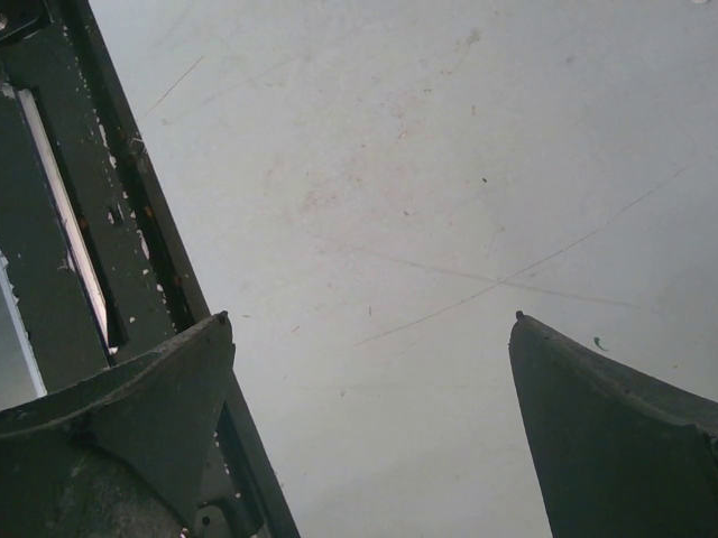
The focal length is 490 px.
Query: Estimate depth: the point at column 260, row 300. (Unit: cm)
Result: It's about 36.8cm away.
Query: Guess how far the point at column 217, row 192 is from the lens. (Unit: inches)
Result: 14.9in from the camera.
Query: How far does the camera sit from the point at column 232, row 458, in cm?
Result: The point at column 232, row 458 sits about 36.4cm away.
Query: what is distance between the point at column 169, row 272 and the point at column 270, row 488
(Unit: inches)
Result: It comes to 7.2in.
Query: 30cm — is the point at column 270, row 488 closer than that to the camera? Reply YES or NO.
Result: NO
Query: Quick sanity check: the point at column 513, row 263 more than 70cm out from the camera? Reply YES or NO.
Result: NO
